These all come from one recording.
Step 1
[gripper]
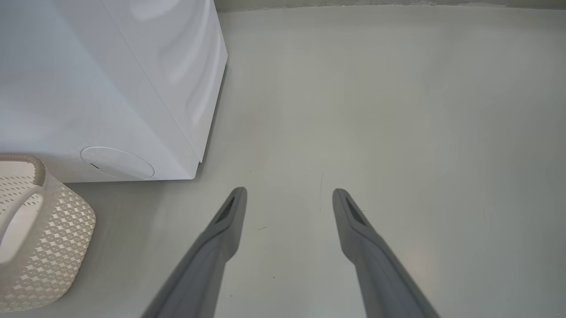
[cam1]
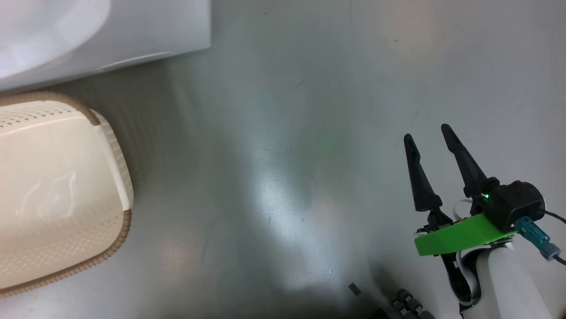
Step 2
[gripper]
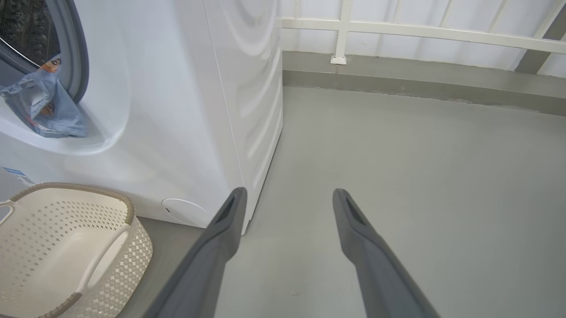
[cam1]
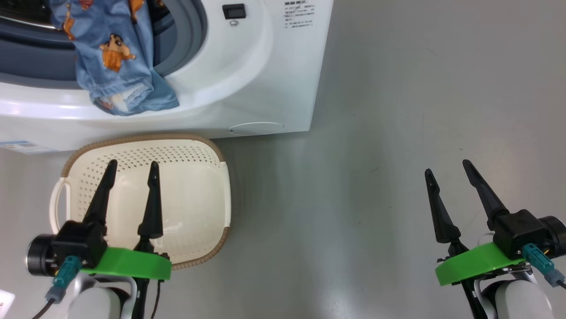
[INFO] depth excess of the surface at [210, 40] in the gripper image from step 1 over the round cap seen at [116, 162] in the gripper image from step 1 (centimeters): 12.6
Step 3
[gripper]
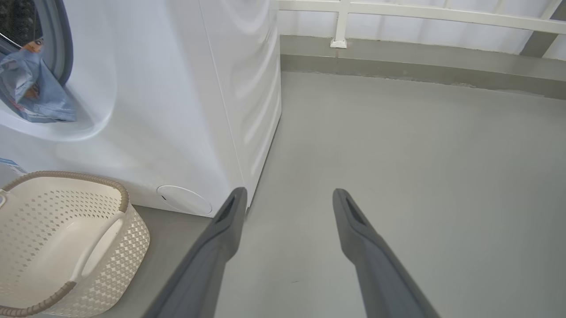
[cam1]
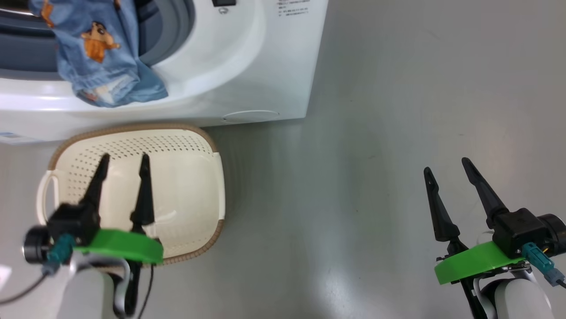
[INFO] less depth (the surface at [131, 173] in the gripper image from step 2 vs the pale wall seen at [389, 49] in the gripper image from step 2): surface at [131, 173] in the gripper image from step 2
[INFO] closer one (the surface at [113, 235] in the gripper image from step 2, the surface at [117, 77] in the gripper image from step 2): surface at [117, 77] in the gripper image from step 2
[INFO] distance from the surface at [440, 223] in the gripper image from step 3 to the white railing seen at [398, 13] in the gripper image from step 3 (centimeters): 75.0
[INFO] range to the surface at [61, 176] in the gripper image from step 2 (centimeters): 41.7
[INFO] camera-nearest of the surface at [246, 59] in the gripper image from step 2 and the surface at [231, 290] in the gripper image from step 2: surface at [246, 59] in the gripper image from step 2
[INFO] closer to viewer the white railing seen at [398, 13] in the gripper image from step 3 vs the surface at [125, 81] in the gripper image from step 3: surface at [125, 81] in the gripper image from step 3
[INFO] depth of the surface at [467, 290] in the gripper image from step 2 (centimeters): 36.6
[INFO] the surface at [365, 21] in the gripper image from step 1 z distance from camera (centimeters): 67.9
